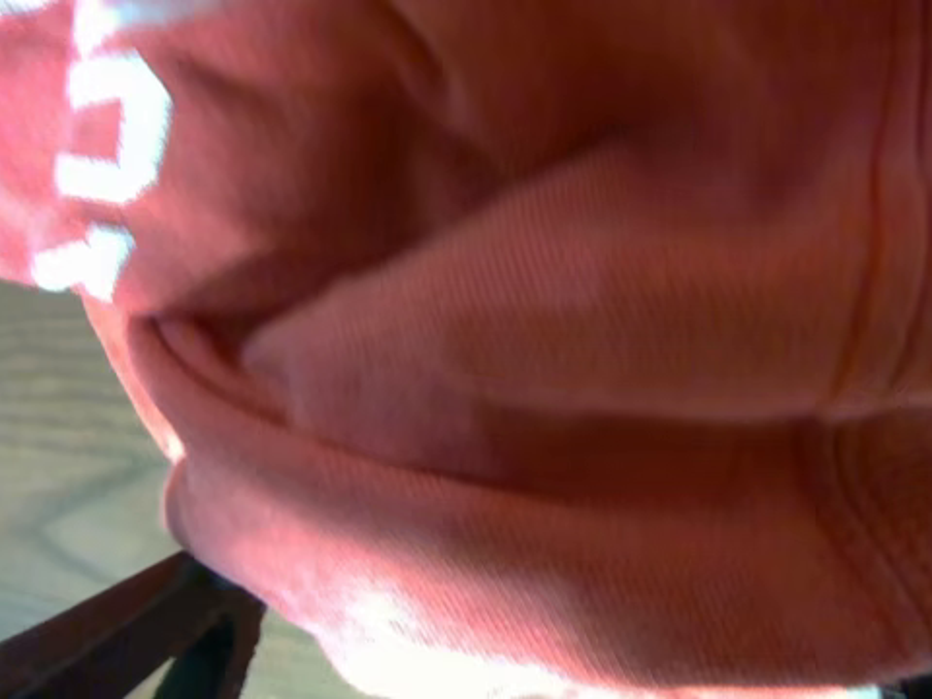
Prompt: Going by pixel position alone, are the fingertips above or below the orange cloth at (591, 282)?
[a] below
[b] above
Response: [a] below

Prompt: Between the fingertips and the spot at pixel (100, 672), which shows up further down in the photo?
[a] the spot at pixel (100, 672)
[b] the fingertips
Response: [a] the spot at pixel (100, 672)

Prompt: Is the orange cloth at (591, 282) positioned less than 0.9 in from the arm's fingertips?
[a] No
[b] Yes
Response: [a] No

